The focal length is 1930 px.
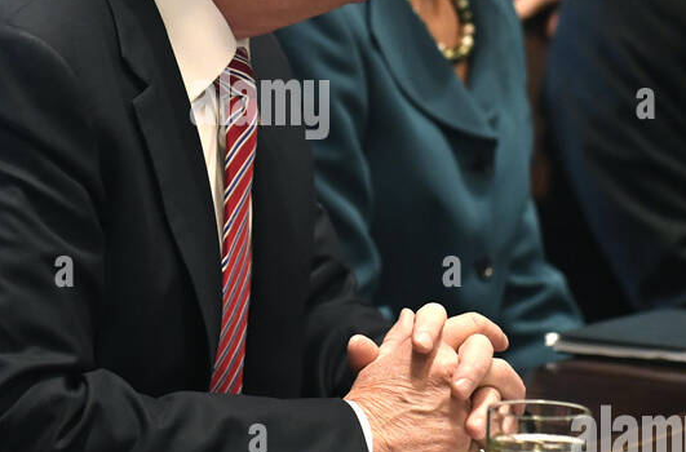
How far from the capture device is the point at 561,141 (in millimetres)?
3462

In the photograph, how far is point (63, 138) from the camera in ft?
5.91

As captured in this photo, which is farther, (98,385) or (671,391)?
(671,391)

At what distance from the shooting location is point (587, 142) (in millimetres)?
3386

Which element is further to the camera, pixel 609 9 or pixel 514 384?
pixel 609 9

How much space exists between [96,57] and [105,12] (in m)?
0.08

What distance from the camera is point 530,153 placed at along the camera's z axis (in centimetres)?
312

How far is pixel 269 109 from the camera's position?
2.18 metres

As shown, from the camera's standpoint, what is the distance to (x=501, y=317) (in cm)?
307

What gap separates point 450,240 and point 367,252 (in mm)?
165

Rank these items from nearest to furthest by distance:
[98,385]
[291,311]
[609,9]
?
[98,385]
[291,311]
[609,9]

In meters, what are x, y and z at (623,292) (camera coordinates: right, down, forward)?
(0.50, 0.12, 3.45)

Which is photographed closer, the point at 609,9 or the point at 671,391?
the point at 671,391

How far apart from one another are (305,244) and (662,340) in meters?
0.52

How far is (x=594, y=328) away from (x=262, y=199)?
1.92ft

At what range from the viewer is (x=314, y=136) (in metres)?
2.80

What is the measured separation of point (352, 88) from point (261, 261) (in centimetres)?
80

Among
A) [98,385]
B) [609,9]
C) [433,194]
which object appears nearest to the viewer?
[98,385]

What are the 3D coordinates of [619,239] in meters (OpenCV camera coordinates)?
(0.47, 0.02, 3.34)

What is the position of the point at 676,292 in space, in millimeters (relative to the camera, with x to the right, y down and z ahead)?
(562, 112, 3290)

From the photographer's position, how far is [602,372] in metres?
2.31

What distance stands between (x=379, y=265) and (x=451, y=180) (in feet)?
0.61

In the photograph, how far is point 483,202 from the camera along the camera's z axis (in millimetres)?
2956
